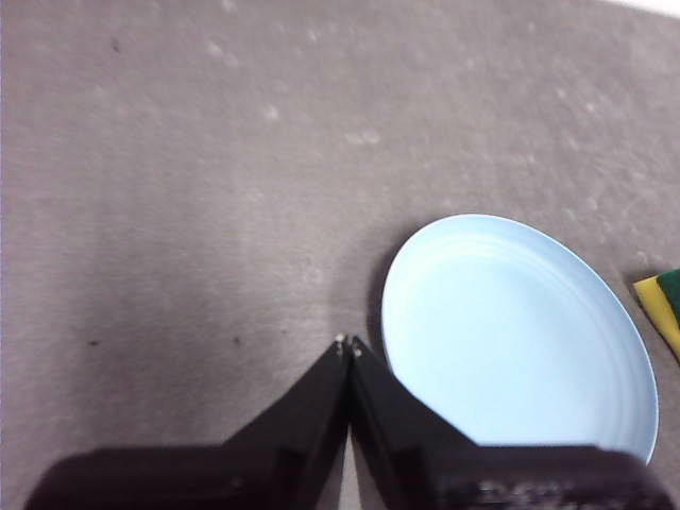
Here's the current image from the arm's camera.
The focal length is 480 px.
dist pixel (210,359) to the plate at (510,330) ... 8.2 inches
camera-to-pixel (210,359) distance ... 10.7 inches
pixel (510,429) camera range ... 11.9 inches
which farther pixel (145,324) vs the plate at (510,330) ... The plate at (510,330)
